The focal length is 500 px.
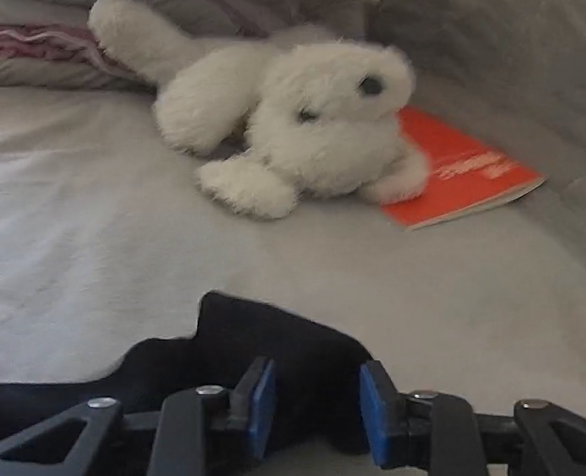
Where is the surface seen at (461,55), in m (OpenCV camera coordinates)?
(0.209, -0.230, 0.573)

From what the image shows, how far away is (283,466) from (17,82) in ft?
1.783

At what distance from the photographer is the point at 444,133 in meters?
0.496

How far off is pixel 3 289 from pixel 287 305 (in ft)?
0.493

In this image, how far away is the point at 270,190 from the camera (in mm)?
338

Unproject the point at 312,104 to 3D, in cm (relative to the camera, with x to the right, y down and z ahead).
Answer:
(1.4, -9.5, 34.8)

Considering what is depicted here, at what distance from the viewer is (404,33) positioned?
65.3 centimetres

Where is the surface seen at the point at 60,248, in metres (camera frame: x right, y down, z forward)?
(-0.132, 0.005, 0.261)

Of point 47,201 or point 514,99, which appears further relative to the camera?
point 514,99

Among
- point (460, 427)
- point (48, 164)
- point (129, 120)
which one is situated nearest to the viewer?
point (460, 427)

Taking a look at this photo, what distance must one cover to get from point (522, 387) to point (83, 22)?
22.04 inches

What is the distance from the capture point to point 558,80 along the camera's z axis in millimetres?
455

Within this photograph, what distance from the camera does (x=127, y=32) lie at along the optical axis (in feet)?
1.394

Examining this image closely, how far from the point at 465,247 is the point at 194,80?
0.827 feet

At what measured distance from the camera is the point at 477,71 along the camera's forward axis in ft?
1.812

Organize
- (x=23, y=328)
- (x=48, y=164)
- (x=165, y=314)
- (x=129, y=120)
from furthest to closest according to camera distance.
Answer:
(x=129, y=120) → (x=48, y=164) → (x=165, y=314) → (x=23, y=328)

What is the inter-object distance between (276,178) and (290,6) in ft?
1.125

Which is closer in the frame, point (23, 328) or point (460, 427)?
point (460, 427)

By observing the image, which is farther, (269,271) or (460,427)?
(269,271)

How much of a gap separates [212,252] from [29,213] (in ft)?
0.397

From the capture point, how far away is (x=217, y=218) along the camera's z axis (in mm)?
317

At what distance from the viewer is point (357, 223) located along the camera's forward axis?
0.350 m

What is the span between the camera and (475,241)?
354mm
